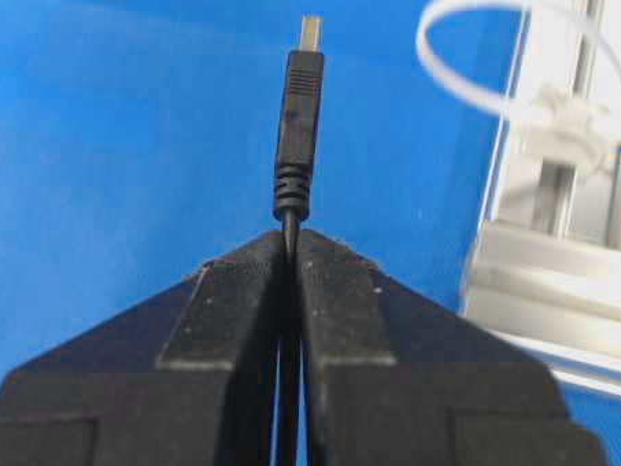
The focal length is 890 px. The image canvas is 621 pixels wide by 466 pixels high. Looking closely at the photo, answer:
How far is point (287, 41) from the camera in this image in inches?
10.77

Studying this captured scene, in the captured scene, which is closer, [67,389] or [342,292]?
[67,389]

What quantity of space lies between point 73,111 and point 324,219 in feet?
0.270

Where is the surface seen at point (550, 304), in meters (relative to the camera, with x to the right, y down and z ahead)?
(0.058, 0.017, 0.215)

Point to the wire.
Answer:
(298, 113)

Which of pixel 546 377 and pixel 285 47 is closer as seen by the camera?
pixel 546 377

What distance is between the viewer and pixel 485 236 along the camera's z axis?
8.64 inches

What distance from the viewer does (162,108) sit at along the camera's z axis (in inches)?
10.41

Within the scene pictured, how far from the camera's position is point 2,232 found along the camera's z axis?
248mm

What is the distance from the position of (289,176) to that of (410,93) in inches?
4.56

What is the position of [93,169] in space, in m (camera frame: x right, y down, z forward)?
(-0.063, -0.018, 0.256)

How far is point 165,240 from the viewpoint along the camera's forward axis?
248mm

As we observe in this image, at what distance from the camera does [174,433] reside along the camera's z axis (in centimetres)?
7.1

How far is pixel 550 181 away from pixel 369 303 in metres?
0.137

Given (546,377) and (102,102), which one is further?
(102,102)

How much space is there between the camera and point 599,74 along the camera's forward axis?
0.234 meters

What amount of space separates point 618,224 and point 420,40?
68 mm

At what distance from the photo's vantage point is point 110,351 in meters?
0.086
